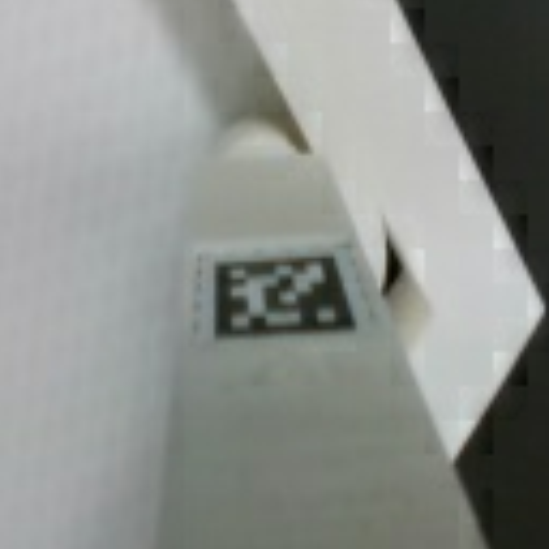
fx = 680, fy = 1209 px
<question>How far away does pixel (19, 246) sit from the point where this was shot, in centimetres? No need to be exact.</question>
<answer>18 cm.</answer>
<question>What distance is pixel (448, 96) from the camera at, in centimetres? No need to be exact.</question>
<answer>18 cm.</answer>
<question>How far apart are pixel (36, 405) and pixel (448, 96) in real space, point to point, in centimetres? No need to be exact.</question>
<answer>12 cm.</answer>
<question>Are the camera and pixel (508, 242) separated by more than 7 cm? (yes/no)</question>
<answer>Yes.</answer>
